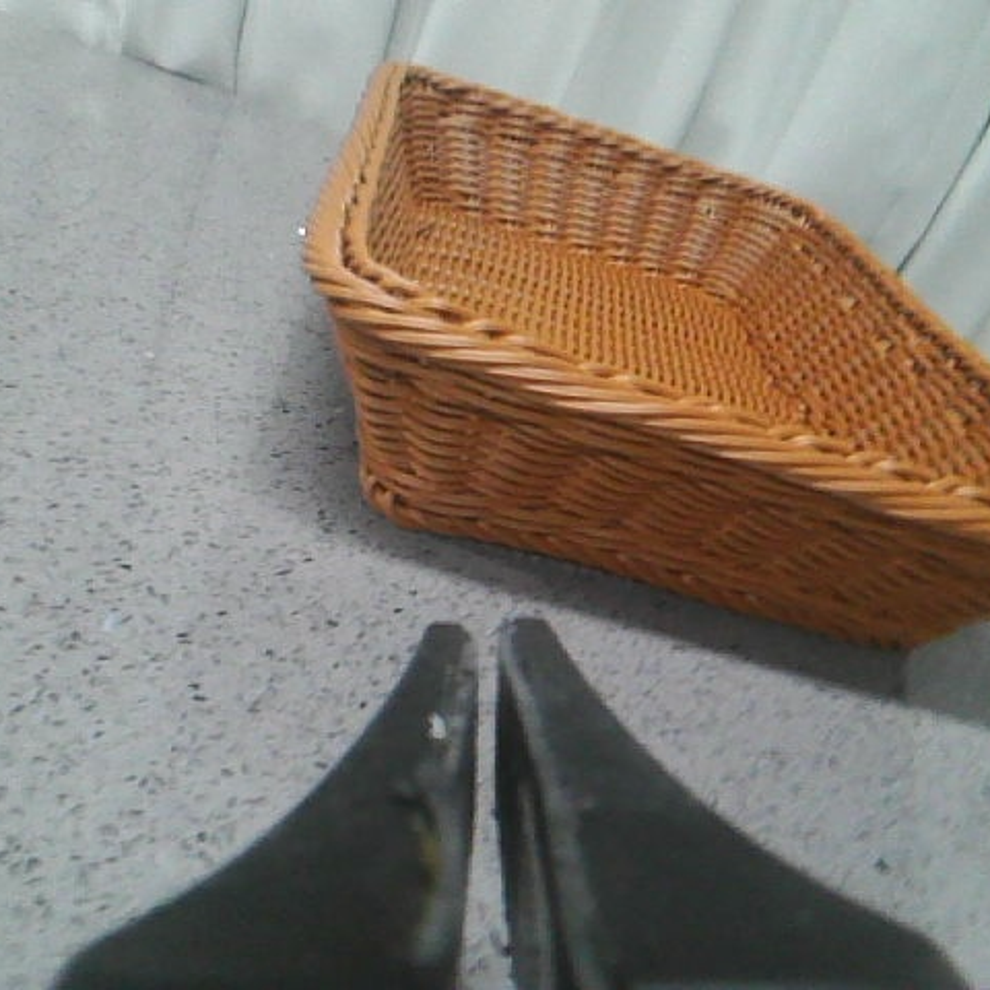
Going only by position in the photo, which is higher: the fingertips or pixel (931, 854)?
the fingertips

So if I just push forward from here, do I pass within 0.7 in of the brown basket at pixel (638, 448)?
no

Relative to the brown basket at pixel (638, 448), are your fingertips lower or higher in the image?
lower

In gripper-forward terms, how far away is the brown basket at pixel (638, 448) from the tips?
about 0.119 m

